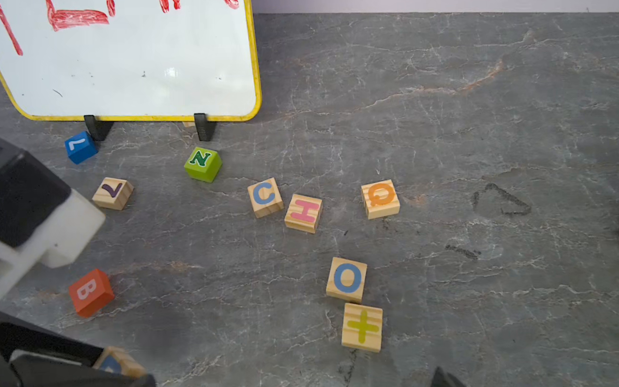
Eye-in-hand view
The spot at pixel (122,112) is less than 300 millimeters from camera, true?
no
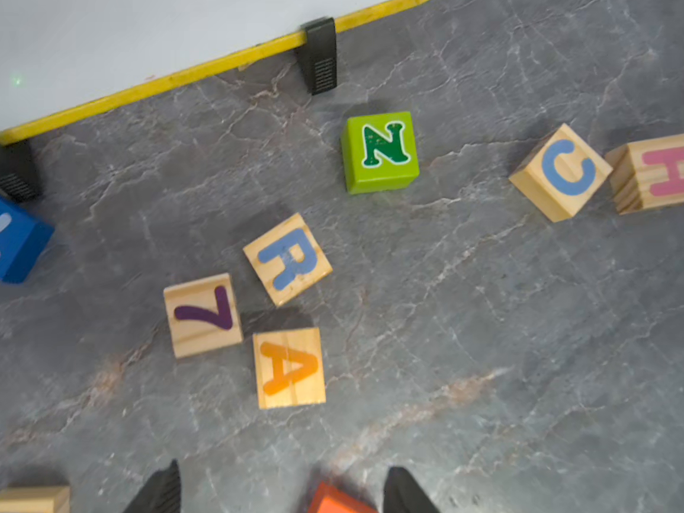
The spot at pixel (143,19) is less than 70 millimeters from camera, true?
no
